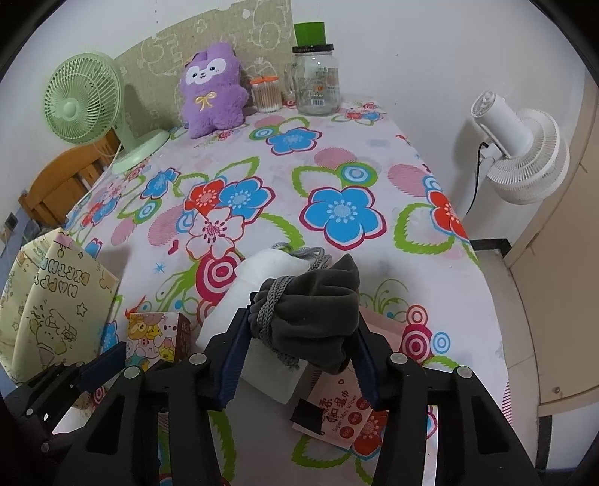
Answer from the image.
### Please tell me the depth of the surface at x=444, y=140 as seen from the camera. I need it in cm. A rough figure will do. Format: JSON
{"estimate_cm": 51}

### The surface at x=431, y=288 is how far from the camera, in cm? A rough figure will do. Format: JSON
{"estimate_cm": 16}

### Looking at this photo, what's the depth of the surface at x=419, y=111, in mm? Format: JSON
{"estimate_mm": 451}

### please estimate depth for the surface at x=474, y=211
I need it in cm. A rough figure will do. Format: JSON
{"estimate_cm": 75}

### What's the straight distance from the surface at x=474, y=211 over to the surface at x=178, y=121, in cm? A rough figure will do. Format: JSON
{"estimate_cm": 111}

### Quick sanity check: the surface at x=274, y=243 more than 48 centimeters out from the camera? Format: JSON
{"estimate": false}

